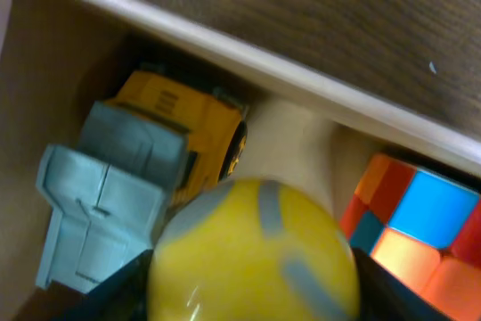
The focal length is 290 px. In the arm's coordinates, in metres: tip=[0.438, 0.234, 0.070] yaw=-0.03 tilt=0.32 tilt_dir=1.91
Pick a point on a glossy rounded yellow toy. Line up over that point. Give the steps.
Glossy rounded yellow toy: pixel (252, 263)
Going straight down, the gripper lands at: (259, 201)
Gap right in the image: about 0.005 m, ignoring height (the point only appears left of the landing spot because of the viewpoint)
Gap up in the image: about 0.014 m, ignoring height (the point only appears below the landing spot because of the viewpoint)
Image right, in the arm's axes = (cos(yaw), sin(yaw)) = (cos(-0.03), sin(-0.03)) = (1.000, -0.030)
Image up, in the arm's axes = (-sin(yaw), cos(yaw)) = (0.030, 1.000)
Move = gap right * image right + gap up * image up = 0.005 * (1.000, -0.030) + 0.014 * (0.030, 1.000) = (0.005, 0.014) m
Target = tip + move = (0.438, 0.234) + (0.005, 0.014) = (0.443, 0.248) m
Distance to move = sqrt(0.005^2 + 0.014^2) = 0.015 m
Lined up to begin with (within 0.02 m)? 0.015 < 0.02, so yes
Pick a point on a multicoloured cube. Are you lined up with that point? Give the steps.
Multicoloured cube: pixel (446, 237)
Going straight down, the gripper lands at: (259, 201)
Gap right in the image: about 0.075 m
Gap up in the image: about 0.004 m
Image right, in the arm's axes = (cos(yaw), sin(yaw)) = (cos(-0.03), sin(-0.03)) = (1.000, -0.030)
Image up, in the arm's axes = (-sin(yaw), cos(yaw)) = (0.030, 1.000)
Move = gap right * image right + gap up * image up = 0.075 * (1.000, -0.030) + 0.004 * (0.030, 1.000) = (0.075, 0.002) m
Target = tip + move = (0.438, 0.234) + (0.075, 0.002) = (0.513, 0.236) m
Distance to move = sqrt(0.075^2 + 0.002^2) = 0.075 m
Lined up (within 0.02 m)? 0.075 >= 0.02, so no
